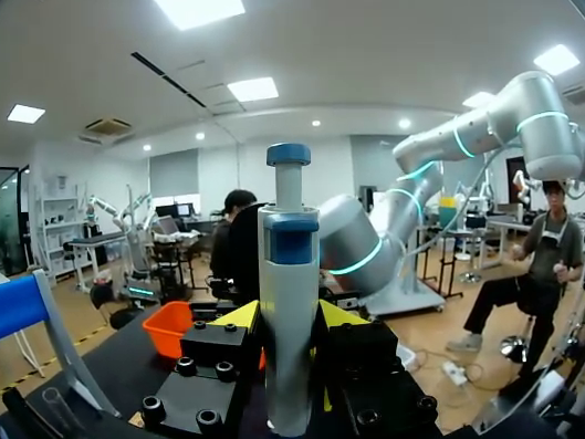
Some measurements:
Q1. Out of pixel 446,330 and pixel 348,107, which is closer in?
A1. pixel 446,330

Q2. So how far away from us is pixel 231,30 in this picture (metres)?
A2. 1.52 metres

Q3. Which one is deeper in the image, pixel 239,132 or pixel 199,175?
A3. pixel 199,175

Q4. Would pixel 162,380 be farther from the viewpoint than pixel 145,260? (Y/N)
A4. N

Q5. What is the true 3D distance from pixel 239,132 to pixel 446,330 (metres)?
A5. 4.67 metres

